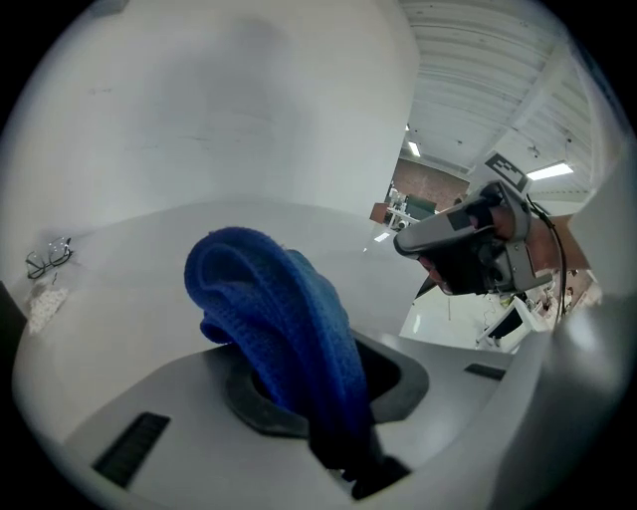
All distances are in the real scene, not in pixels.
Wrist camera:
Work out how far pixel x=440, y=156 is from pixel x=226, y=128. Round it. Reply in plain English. I'd say 527 centimetres.
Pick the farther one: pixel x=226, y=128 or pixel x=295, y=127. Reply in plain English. Farther: pixel x=295, y=127
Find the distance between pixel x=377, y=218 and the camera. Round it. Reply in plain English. 153 centimetres from the camera.
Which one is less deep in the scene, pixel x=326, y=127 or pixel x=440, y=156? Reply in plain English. Pixel x=326, y=127 is nearer.
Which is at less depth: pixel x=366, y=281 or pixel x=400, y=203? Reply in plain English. Pixel x=366, y=281, it seems.
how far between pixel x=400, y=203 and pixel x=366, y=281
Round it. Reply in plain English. Roughly 348 centimetres.
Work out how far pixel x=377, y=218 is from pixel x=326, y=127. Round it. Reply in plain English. About 119 centimetres, straight-line.
